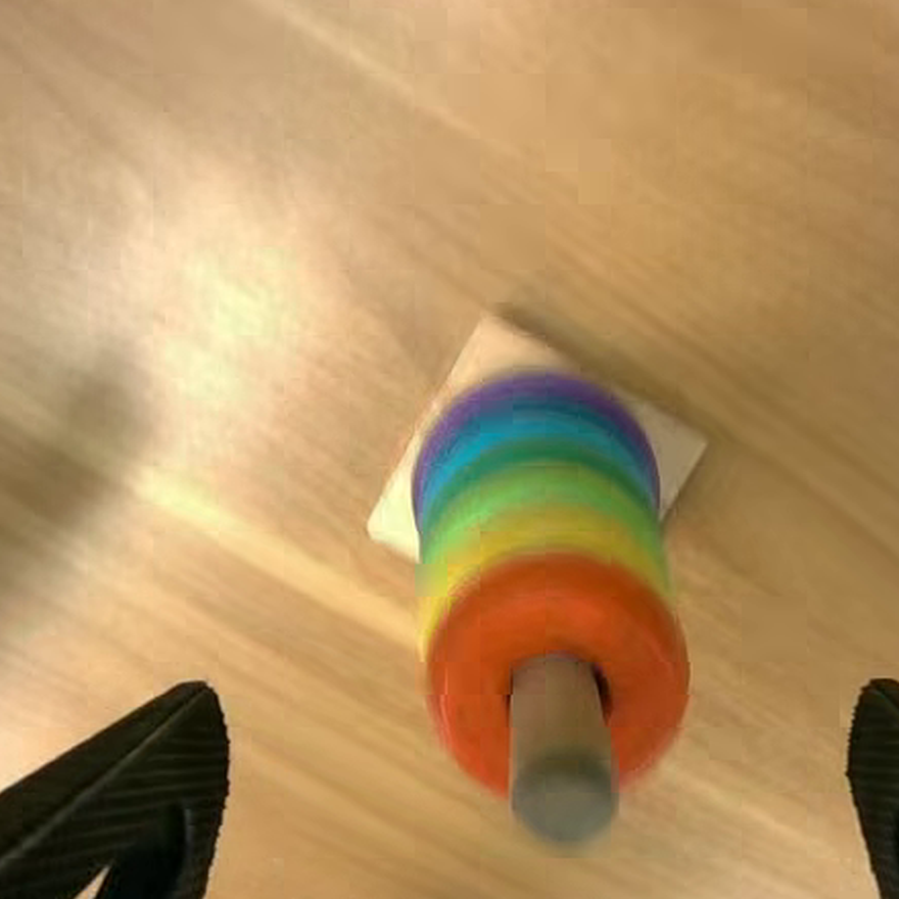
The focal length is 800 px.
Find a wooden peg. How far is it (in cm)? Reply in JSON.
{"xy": [560, 730], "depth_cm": 11.0}
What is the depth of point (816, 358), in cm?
27.5
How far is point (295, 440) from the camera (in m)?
0.28
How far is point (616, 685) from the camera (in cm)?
13.4
